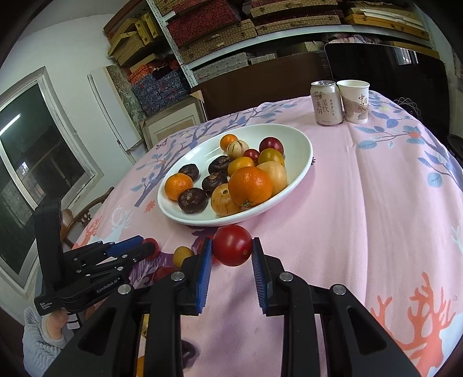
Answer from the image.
**Question:** Report the depth value at the can.
A) 103.8 centimetres
B) 66.0 centimetres
C) 42.0 centimetres
D) 26.7 centimetres
**Answer:** D)

**Question:** how far is the can at <323, 92> from the dark fruit at <193, 200> in real life
A) 110.4 centimetres
B) 16.4 centimetres
C) 58.5 centimetres
D) 31.0 centimetres
**Answer:** D)

**Question:** From where this photo was taken, how far away is the paper cup?
A) 22.9 centimetres
B) 11.5 centimetres
**Answer:** A)

**Question:** I need to know which is nearer the camera, the yellow fruit at <177, 257> or the dark fruit at <193, 200>.
A) the dark fruit
B) the yellow fruit
**Answer:** B)

